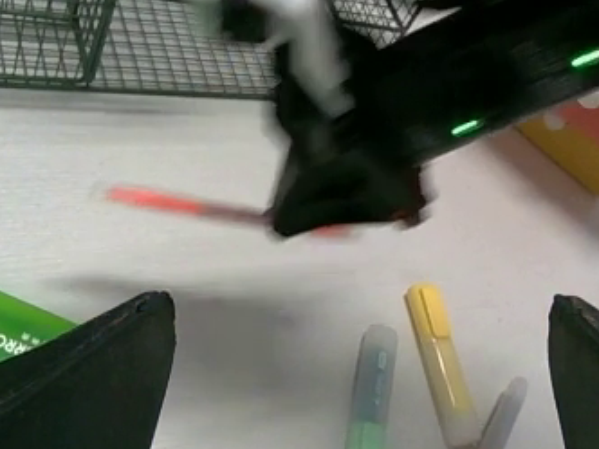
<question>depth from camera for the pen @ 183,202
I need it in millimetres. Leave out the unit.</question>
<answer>486</answer>
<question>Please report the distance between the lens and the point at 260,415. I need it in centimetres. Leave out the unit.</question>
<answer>42</answer>
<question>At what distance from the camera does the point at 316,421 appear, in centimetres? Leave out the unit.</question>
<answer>43</answer>
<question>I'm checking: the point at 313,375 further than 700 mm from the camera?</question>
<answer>no</answer>
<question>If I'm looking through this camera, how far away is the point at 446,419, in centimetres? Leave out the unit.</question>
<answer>46</answer>
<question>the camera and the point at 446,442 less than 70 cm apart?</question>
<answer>yes</answer>
